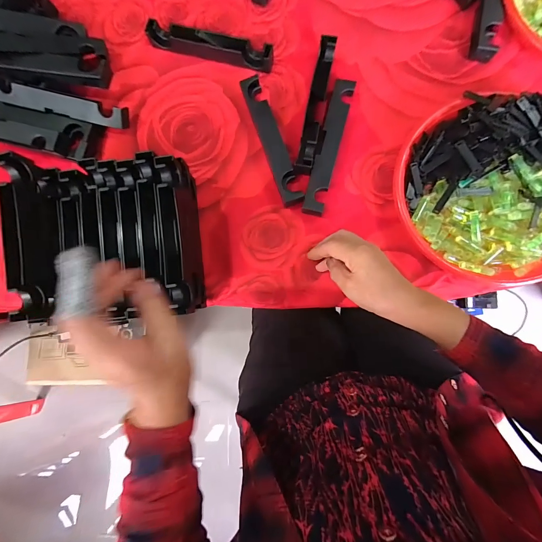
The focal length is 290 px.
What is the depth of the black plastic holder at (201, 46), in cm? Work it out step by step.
Opposite edges: (145, 31), (273, 60)
Real size ≈ 20.0 cm
Apparent size = √((273 − 145)² + (60 − 31)²) = 131 px
Distance = focal length × real size ÷ apparent size = 290 × 20.0 ÷ 131 = 44.3 cm
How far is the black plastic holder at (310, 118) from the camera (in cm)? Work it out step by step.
Opposite edges: (333, 36), (303, 175)
Real size ≈ 20.5 cm
Apparent size = √((333 − 303)² + (175 − 36)²) = 142 px
Distance = focal length × real size ÷ apparent size = 290 × 20.5 ÷ 142 = 41.9 cm
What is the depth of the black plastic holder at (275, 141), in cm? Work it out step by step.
Opposite edges: (248, 78), (296, 204)
Real size ≈ 19.6 cm
Apparent size = √((296 − 248)² + (204 − 78)²) = 135 px
Distance = focal length × real size ÷ apparent size = 290 × 19.6 ÷ 135 = 42.1 cm
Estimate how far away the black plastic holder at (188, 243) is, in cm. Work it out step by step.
Opposite edges: (173, 157), (187, 312)
Real size ≈ 21.1 cm
Apparent size = √((187 − 173)² + (312 − 157)²) = 156 px
Distance = focal length × real size ÷ apparent size = 290 × 21.1 ÷ 156 = 39.2 cm
